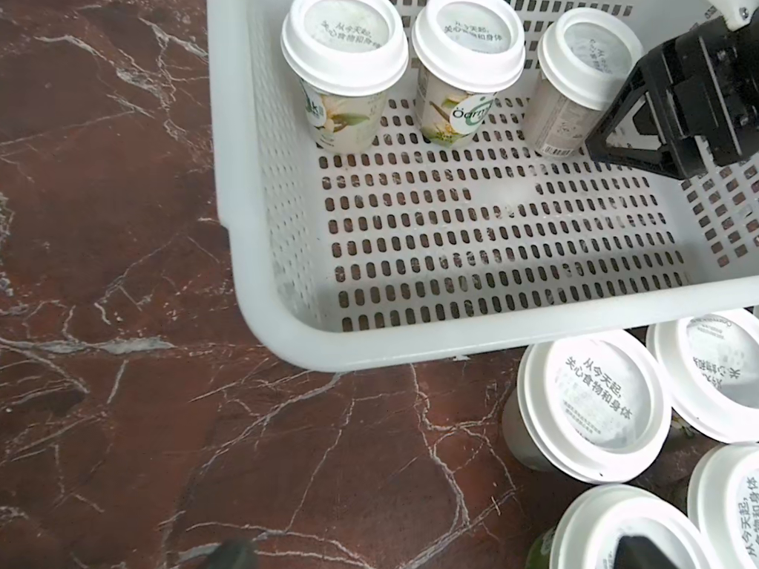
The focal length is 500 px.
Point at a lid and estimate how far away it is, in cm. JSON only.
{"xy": [343, 34], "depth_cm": 29.9}
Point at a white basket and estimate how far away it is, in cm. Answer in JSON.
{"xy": [407, 251], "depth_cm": 32.2}
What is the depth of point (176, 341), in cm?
27.4
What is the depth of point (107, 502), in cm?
23.6
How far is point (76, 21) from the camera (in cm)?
35.1
